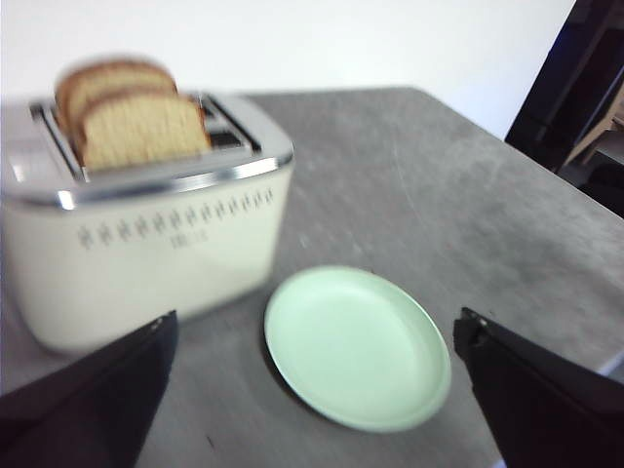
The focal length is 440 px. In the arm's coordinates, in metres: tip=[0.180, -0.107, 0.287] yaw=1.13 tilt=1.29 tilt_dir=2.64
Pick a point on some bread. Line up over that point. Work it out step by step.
Bread: at (131, 127)
Spot straight below the gripper: below the picture
Offset right in the picture ≈ -0.134 m
Offset up in the picture ≈ 0.237 m
Picture right, in the arm's axes = (cos(yaw), sin(yaw)) = (cos(1.13), sin(1.13)) = (0.427, 0.904)
Picture up, in the arm's axes = (-sin(yaw), cos(yaw)) = (-0.904, 0.427)
Move = offset right * picture right + offset up * picture up = -0.134 * (0.427, 0.904) + 0.237 * (-0.904, 0.427) = (-0.271, -0.020) m
New position = tip + move = (0.180, -0.107) + (-0.271, -0.020) = (-0.091, -0.127) m
Length of the move = sqrt((-0.271)^2 + (-0.020)^2) = 0.272 m
Lined up already (within 0.02 m)? 0.272 >= 0.02, so no
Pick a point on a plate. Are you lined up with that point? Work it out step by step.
Plate: at (354, 345)
Spot straight below the gripper: below the picture
Offset right in the picture ≈ 0.099 m
Offset up in the picture ≈ 0.227 m
Picture right, in the arm's axes = (cos(yaw), sin(yaw)) = (cos(1.13), sin(1.13)) = (0.427, 0.904)
Picture up, in the arm's axes = (-sin(yaw), cos(yaw)) = (-0.904, 0.427)
Move = offset right * picture right + offset up * picture up = 0.099 * (0.427, 0.904) + 0.227 * (-0.904, 0.427) = (-0.163, 0.186) m
New position = tip + move = (0.180, -0.107) + (-0.163, 0.186) = (0.017, 0.079) m
Length of the move = sqrt((-0.163)^2 + 0.186^2) = 0.247 m
Lined up (within 0.02 m)? 0.247 >= 0.02, so no
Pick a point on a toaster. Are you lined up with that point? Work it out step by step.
Toaster: at (111, 249)
Spot straight below the gripper: below the picture
Offset right in the picture ≈ -0.134 m
Offset up in the picture ≈ 0.180 m
Picture right, in the arm's axes = (cos(yaw), sin(yaw)) = (cos(1.13), sin(1.13)) = (0.427, 0.904)
Picture up, in the arm's axes = (-sin(yaw), cos(yaw)) = (-0.904, 0.427)
Move = offset right * picture right + offset up * picture up = -0.134 * (0.427, 0.904) + 0.180 * (-0.904, 0.427) = (-0.220, -0.044) m
New position = tip + move = (0.180, -0.107) + (-0.220, -0.044) = (-0.040, -0.151) m
Length of the move = sqrt((-0.220)^2 + (-0.044)^2) = 0.224 m
Lined up (within 0.02 m)? 0.224 >= 0.02, so no
